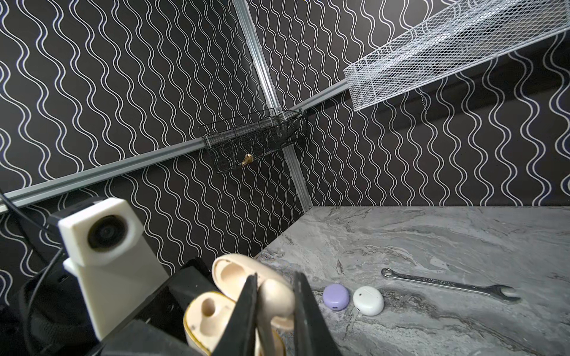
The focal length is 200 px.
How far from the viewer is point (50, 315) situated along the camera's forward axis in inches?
6.22

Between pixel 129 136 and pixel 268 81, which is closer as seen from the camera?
pixel 129 136

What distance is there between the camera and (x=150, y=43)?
578mm

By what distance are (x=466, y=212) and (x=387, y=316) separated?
1.127 ft

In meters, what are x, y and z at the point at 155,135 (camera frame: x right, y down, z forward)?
(-0.338, -0.101, 0.564)

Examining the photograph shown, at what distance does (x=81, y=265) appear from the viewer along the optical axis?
115 millimetres

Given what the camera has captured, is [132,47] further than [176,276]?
Yes

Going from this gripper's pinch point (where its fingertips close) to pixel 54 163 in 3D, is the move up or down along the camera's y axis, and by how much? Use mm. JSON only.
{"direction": "up", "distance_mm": 69}

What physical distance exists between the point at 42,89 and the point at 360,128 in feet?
2.707

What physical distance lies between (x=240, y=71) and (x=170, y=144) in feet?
1.302

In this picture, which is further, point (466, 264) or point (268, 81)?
point (268, 81)

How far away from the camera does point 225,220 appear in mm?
678

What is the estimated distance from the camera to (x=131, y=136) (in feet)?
1.723

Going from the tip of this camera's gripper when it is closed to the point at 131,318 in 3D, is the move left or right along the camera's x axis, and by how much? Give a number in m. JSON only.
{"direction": "left", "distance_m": 0.093}

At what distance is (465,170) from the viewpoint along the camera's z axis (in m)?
0.512

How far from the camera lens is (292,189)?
0.906 meters

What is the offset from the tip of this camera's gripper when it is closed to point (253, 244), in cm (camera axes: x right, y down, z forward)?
(-7.7, 19.7, 64.7)

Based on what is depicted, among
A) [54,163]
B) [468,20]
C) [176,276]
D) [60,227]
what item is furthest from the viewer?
[54,163]

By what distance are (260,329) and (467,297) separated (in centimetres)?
38.7

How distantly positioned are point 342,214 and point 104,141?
0.719 m

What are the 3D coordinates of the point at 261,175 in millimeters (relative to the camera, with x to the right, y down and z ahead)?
(-55, 8, 797)

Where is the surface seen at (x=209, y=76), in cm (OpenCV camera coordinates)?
(-22.7, -31.5, 69.3)

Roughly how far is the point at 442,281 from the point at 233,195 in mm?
576

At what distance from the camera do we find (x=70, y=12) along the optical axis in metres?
0.467

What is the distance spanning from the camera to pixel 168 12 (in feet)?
2.036

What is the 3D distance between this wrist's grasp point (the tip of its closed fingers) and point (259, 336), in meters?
0.019

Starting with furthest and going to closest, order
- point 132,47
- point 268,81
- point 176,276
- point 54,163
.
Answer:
point 268,81 → point 132,47 → point 54,163 → point 176,276
